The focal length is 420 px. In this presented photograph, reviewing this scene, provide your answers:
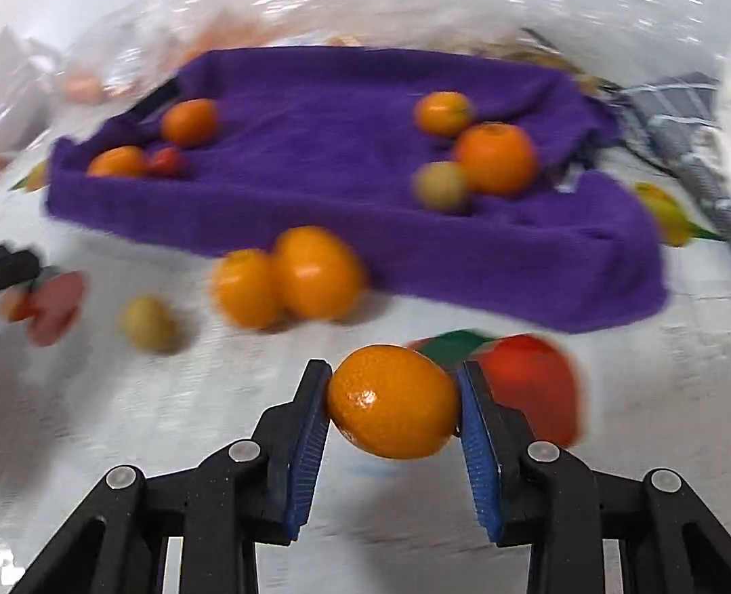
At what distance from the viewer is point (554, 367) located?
0.15m

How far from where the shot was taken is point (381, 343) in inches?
6.66

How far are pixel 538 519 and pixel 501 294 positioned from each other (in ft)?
0.37

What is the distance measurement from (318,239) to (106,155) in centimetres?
17.4

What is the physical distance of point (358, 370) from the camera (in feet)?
0.35

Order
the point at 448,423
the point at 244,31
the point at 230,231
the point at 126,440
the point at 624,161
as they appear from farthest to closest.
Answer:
the point at 244,31, the point at 624,161, the point at 230,231, the point at 126,440, the point at 448,423

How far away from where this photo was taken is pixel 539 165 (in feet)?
0.70

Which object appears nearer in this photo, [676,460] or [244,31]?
[676,460]

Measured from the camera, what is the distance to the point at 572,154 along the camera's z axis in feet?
0.70

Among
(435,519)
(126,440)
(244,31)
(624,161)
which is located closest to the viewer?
(435,519)

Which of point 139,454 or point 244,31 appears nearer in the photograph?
point 139,454

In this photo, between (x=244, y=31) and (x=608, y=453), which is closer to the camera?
(x=608, y=453)

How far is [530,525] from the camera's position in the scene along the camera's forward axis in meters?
0.06

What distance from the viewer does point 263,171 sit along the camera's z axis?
244 mm

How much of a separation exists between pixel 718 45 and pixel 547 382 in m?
0.34

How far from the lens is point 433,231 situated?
16.0cm

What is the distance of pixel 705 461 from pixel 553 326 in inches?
3.62

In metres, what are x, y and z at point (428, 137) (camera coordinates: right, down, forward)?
(0.039, -0.099, 0.247)

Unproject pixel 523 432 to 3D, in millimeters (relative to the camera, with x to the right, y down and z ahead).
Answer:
(34, 30, 84)

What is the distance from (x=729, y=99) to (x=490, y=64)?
0.687ft

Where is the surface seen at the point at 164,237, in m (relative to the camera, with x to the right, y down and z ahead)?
(-0.110, -0.030, 0.207)

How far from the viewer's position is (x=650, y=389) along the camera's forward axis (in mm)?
142

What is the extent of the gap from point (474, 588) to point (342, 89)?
335mm
